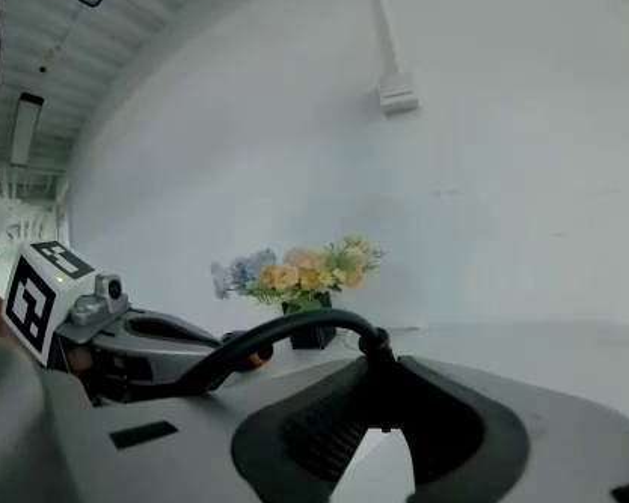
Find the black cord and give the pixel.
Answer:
(269, 339)

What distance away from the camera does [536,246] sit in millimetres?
354

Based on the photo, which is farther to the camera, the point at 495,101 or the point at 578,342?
the point at 495,101

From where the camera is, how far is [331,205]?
22.80 inches

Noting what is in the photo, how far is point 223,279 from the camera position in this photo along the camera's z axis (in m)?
0.473

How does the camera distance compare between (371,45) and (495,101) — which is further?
(371,45)

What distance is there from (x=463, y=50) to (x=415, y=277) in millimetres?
623

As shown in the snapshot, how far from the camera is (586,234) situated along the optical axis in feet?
0.937

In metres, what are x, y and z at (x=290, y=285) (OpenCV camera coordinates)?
(-0.039, 0.054, 0.372)

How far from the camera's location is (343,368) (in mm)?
100

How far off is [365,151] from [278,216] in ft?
0.979

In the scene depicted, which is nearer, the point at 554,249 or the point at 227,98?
the point at 554,249

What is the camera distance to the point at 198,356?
17.8 centimetres

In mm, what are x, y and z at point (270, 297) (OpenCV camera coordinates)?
(-75, 77, 395)

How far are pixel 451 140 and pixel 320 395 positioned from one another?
0.564m

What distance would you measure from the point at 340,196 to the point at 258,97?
452 millimetres

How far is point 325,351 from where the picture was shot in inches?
20.29

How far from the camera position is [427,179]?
0.463 metres
